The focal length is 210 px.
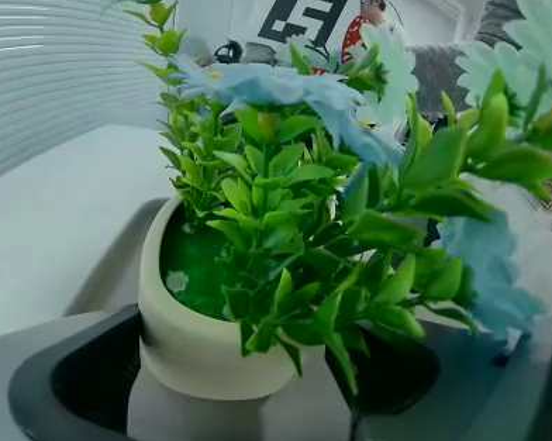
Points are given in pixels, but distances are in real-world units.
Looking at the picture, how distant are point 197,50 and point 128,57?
682 millimetres

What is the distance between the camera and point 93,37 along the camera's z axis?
12.53 inches

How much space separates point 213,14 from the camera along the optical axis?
3.276 ft

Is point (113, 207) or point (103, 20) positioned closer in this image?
point (113, 207)

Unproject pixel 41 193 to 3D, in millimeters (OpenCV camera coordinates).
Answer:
(-315, -30, 183)

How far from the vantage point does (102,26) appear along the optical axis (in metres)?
0.324

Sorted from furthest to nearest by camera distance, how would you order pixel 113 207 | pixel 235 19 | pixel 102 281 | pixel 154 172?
pixel 235 19, pixel 154 172, pixel 113 207, pixel 102 281

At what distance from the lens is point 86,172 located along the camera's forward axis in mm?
246

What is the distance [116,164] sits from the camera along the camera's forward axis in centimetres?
28.7

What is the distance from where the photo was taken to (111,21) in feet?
1.141

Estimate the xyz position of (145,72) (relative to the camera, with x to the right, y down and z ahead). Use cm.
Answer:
(-48.6, -57.5, 60.8)

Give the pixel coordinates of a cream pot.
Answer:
[209, 341]

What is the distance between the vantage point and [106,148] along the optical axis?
0.321 m

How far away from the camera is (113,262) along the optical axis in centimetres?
14.7

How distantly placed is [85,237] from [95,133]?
384 mm

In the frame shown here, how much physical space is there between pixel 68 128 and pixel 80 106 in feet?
0.250

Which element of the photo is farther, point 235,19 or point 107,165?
point 235,19

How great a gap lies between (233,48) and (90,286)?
5.461 feet
